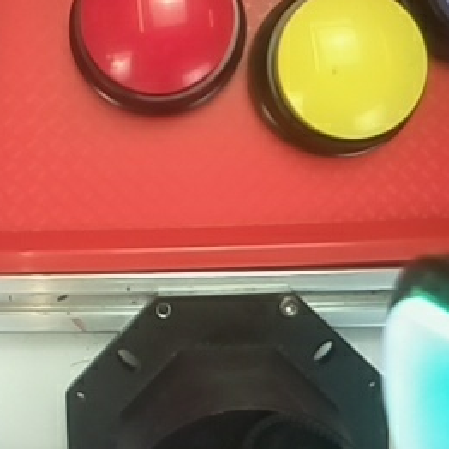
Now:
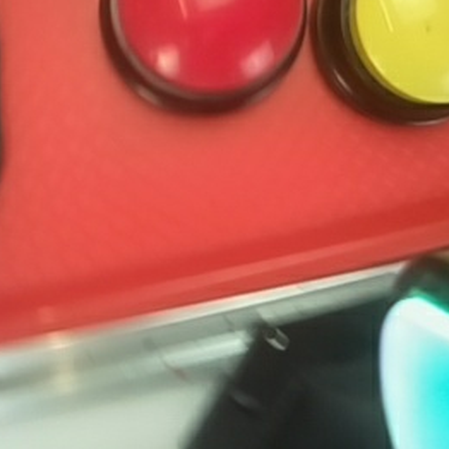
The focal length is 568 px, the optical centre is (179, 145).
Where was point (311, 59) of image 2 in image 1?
[244, 84]
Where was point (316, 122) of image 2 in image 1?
[240, 138]
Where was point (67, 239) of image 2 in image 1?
[11, 199]
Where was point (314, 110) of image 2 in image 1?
[240, 128]
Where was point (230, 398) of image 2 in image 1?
[117, 355]
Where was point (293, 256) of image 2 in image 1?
[198, 248]
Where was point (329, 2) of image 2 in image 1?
[264, 38]
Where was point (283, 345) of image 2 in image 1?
[172, 320]
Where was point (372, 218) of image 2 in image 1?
[274, 229]
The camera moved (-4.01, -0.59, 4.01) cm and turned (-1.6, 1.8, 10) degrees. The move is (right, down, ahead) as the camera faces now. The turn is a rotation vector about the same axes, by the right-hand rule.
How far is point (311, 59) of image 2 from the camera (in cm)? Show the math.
Match in image 1: (244, 84)
Lens distortion: small
Without the rotation = (244, 84) rotated by (1.6, -1.8, -10) degrees = (213, 59)
Parallax in x = 213 − 311 = -98 px
Pixels from centre = 213 − 179 = 34 px
Depth = (focal length × move right − pixels from centre × move ahead) / parallax = (568 × (-4.01) − 34 × 4.01) / (-98) = (-2277.68 − 136.34) / (-98) = -2414.02 / (-98) = 24.6 cm
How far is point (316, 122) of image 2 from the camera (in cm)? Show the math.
Match in image 1: (240, 138)
Lens distortion: small
Without the rotation = (240, 138) rotated by (1.6, -1.8, -10) degrees = (219, 113)
Parallax in x = 219 − 316 = -97 px
Pixels from centre = 219 − 179 = 40 px
Depth = (focal length × move right − pixels from centre × move ahead) / parallax = (568 × (-4.01) − 40 × 4.01) / (-97) = (-2277.68 − 160.4) / (-97) = -2438.08 / (-97) = 25.1 cm
